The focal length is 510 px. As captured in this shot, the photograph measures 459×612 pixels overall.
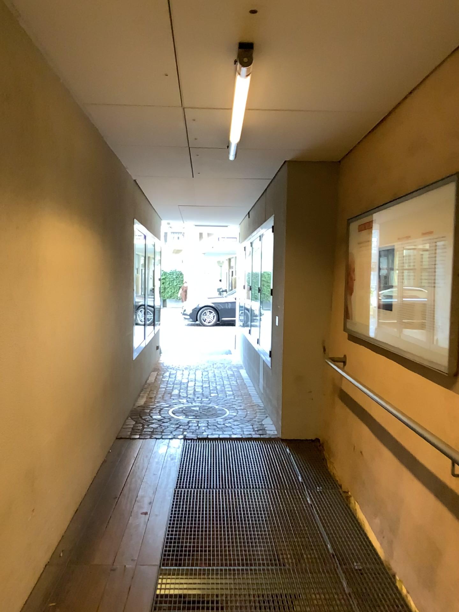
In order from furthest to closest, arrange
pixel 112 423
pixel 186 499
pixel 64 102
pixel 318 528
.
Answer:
pixel 112 423, pixel 186 499, pixel 318 528, pixel 64 102

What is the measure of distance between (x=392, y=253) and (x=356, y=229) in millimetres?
894

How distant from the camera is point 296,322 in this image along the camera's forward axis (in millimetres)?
4766

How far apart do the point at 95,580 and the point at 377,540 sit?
1.55 metres

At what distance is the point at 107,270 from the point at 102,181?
713 mm

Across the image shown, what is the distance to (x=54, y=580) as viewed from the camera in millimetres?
2514

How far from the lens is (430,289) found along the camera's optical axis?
8.02 feet

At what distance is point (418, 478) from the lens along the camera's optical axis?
8.31 ft

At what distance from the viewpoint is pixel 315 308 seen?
4.72 m

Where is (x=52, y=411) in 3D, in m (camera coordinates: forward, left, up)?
(2.69, 0.94, -0.56)

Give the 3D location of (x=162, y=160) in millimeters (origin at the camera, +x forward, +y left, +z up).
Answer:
(4676, 622, 1319)

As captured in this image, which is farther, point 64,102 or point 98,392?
point 98,392

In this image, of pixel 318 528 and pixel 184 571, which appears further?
pixel 318 528

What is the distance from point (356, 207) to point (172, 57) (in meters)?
2.04

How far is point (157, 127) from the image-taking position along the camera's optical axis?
357cm

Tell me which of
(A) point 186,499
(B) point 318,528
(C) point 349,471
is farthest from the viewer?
(C) point 349,471

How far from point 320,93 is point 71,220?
1.62 meters

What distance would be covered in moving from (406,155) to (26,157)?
6.65ft

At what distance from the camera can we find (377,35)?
87.4 inches

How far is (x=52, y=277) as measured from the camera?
2.68 meters

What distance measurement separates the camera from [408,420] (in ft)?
8.68

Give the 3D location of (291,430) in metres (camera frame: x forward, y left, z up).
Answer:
(4.78, -0.57, -1.18)

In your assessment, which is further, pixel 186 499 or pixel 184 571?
pixel 186 499
